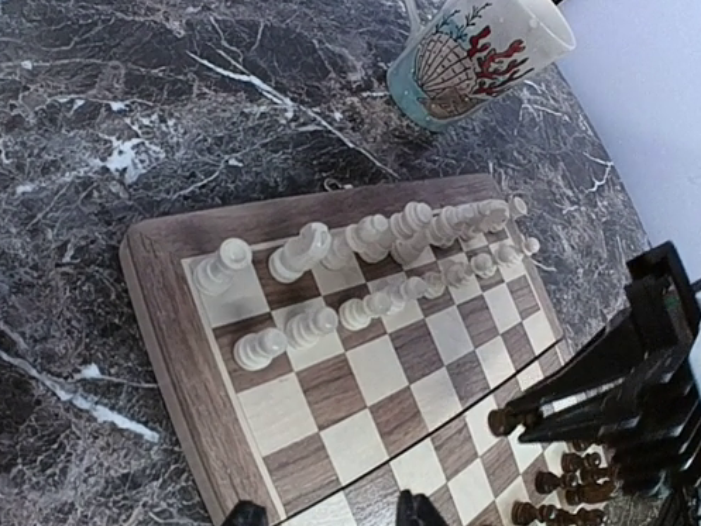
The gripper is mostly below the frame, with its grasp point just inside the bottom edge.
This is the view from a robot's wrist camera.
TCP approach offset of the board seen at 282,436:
9 centimeters
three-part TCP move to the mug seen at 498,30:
right 12 centimeters, then up 11 centimeters, then forward 27 centimeters
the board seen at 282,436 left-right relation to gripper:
left
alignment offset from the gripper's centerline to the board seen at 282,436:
left 2 centimeters, then down 6 centimeters
